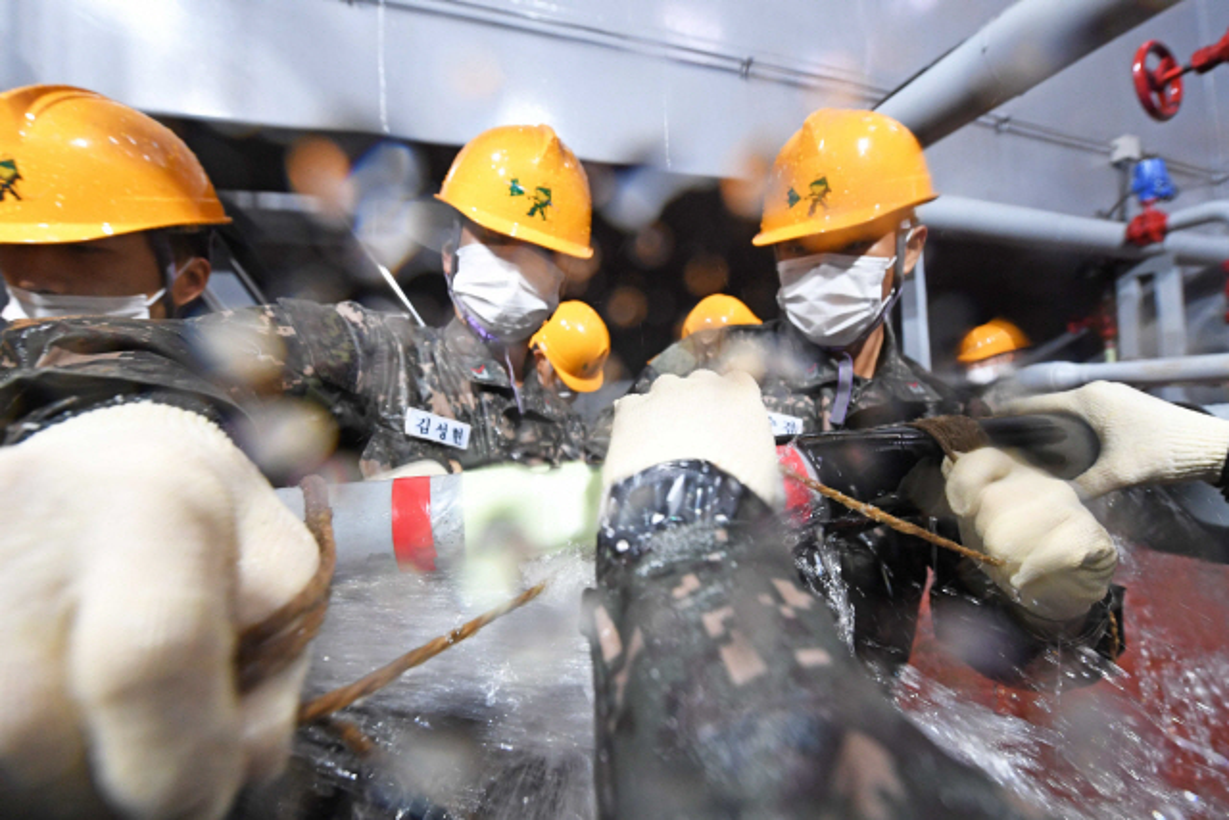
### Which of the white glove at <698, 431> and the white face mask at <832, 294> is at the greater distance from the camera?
The white face mask is the farther one.

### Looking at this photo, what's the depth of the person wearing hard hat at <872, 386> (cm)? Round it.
The camera is 94 centimetres from the person wearing hard hat at <872, 386>.

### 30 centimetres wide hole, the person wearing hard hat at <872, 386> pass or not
no

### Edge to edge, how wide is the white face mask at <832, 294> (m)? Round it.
It's about 0.16 metres across.

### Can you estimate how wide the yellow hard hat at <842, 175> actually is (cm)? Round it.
Approximately 25 centimetres.

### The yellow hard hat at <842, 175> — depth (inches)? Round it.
It's about 34 inches away.

